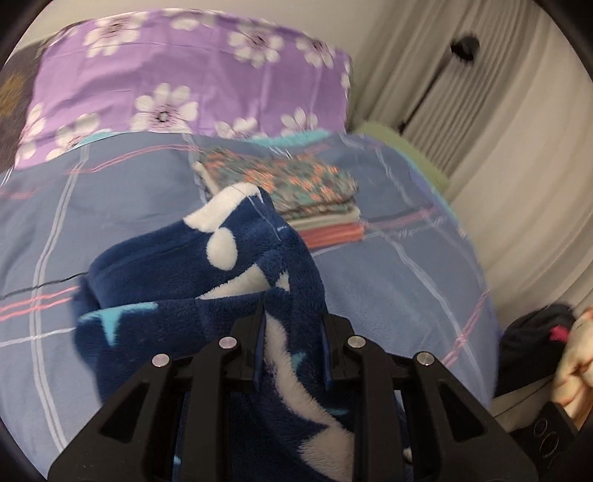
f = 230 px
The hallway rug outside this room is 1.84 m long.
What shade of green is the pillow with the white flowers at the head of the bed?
It isn't green; it's purple.
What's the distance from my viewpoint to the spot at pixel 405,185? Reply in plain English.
It's 723 millimetres away.
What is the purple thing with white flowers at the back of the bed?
A pillow.
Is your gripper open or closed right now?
Open, with the fingers apart.
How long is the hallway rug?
1.84 m
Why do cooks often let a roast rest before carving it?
So it keeps more of its juices.
